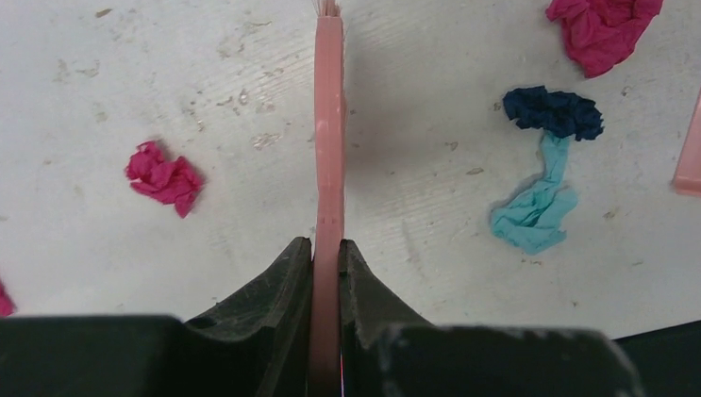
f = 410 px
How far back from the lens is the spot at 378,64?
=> 26.8 cm
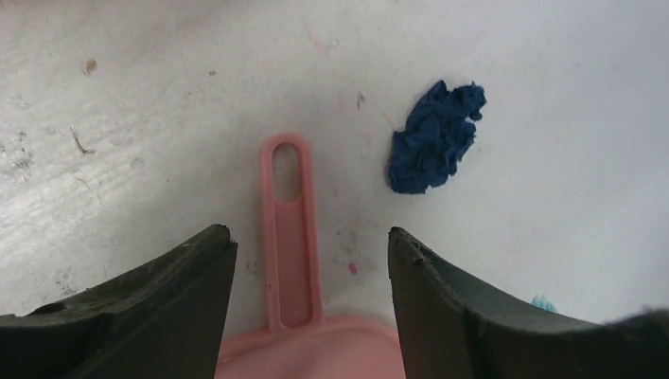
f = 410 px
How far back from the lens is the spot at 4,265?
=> 13.7 cm
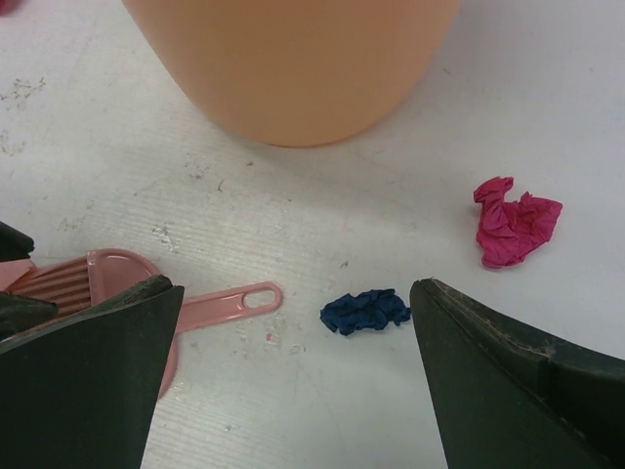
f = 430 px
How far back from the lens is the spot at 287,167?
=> 32.8 cm
